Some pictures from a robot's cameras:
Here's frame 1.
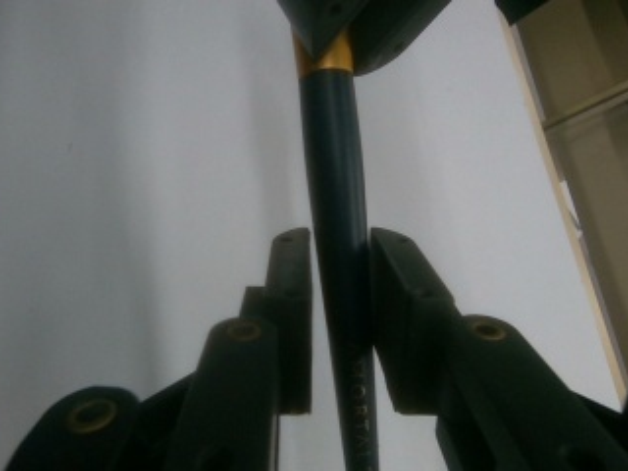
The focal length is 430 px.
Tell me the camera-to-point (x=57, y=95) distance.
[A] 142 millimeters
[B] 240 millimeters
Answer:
[A]
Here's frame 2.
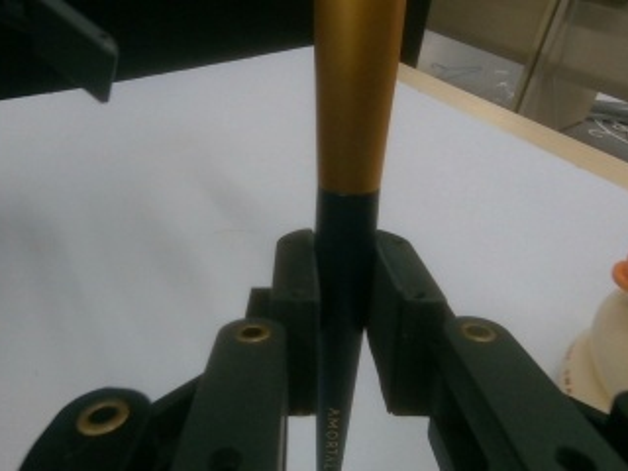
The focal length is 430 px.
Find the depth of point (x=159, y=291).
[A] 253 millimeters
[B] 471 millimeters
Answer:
[A]
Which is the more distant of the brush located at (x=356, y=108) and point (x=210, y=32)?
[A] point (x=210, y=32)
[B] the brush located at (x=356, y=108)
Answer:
[A]
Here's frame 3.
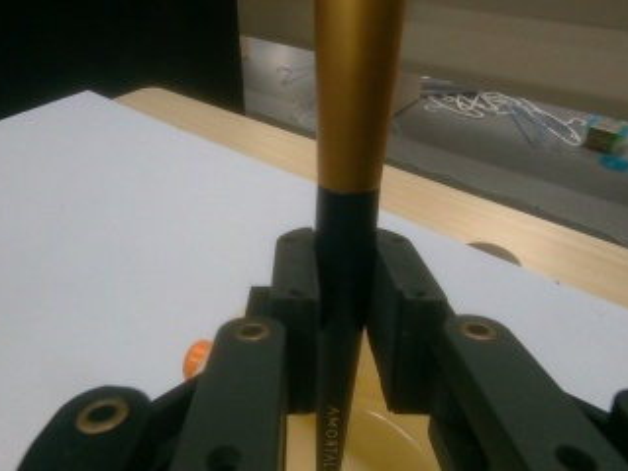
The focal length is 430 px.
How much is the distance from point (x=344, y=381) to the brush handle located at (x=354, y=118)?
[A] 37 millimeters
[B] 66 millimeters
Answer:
[B]
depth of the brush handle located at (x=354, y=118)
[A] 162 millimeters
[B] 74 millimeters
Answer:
[B]
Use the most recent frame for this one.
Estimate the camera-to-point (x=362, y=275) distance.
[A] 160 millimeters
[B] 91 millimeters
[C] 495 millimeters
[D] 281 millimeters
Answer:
[B]
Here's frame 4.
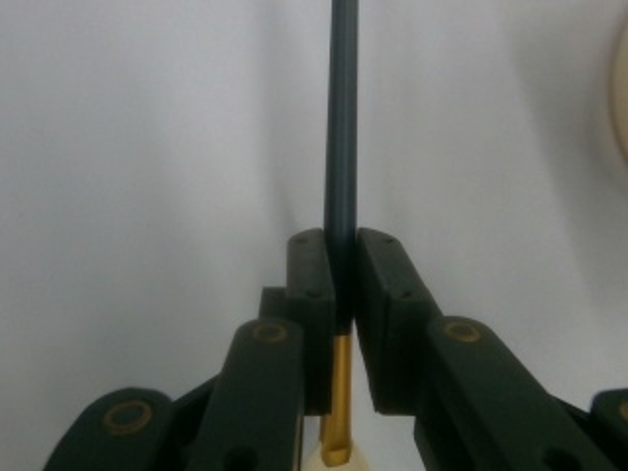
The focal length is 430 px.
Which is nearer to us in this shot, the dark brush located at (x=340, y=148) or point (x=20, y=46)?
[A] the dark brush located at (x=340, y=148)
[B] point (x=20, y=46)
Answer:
[A]
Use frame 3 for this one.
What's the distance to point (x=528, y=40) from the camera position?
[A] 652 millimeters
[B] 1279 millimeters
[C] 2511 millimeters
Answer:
[B]
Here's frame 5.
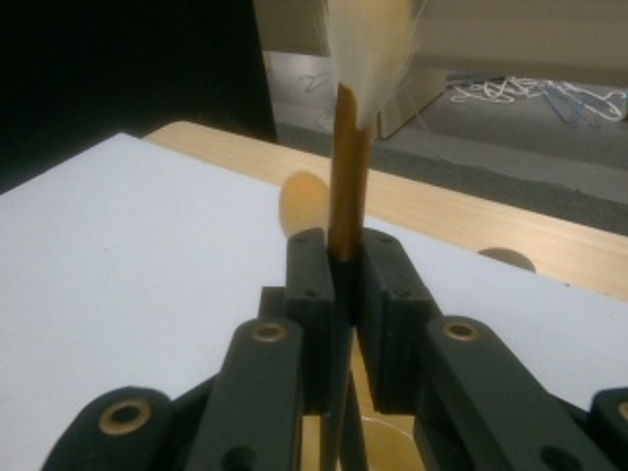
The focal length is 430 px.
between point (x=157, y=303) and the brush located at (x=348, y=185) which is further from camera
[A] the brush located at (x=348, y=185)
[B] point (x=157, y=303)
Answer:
[B]
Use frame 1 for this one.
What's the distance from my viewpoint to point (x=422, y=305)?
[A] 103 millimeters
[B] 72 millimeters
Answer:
[B]
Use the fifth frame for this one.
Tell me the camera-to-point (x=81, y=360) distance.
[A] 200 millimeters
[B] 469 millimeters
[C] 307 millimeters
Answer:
[C]
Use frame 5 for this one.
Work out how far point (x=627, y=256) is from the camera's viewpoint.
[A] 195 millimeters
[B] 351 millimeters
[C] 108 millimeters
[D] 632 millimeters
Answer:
[B]
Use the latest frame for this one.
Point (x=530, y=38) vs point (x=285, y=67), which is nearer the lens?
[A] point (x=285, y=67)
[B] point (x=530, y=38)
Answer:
[B]
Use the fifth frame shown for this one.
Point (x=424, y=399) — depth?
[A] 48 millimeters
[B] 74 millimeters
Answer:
[B]
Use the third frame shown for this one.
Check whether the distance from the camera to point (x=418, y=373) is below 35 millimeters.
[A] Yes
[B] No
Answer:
[B]
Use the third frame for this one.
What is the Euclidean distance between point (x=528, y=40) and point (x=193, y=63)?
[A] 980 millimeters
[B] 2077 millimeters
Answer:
[A]
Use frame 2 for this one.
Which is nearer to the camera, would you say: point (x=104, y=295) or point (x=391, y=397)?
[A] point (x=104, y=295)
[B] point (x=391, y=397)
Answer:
[B]
